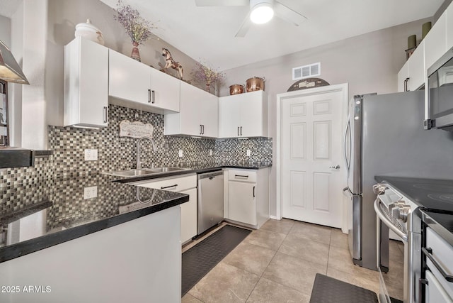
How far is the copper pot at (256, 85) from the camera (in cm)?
307.0
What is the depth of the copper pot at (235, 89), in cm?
323.0
